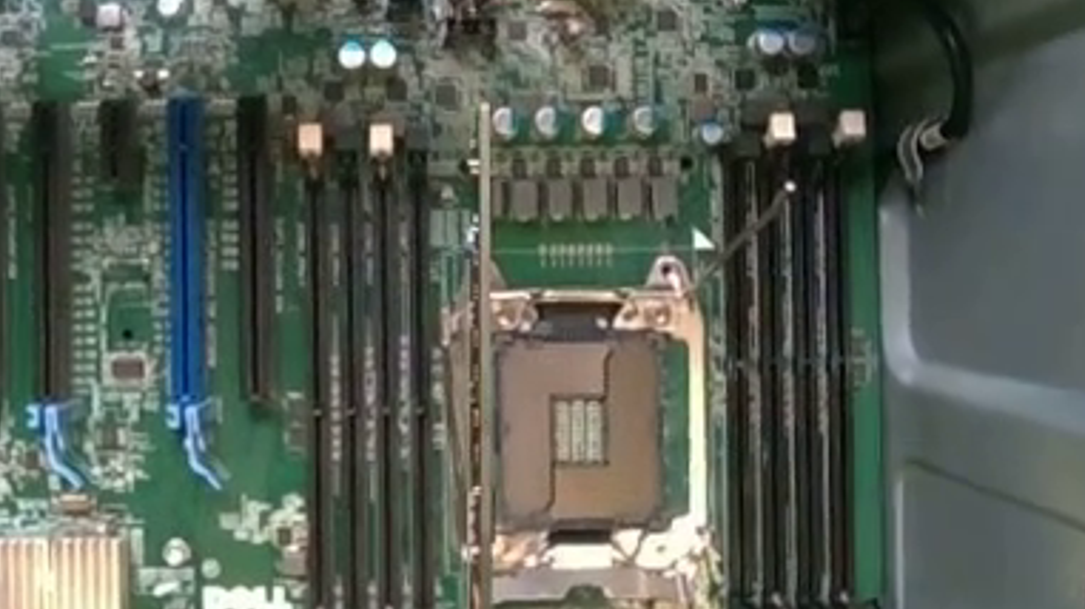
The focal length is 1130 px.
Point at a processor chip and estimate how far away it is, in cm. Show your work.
Position in the image: (579, 396)
Edge pixels: (579, 337), (579, 527)
Span in pixels = 527 - 337 = 190 px
Physical span ~ 5.7 cm
Depth = focal length * physical span / span in pixels = 1130 * 5.7 / 190 = 33.9 cm
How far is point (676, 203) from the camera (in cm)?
33.3
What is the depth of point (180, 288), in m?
0.33
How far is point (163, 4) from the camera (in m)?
0.34
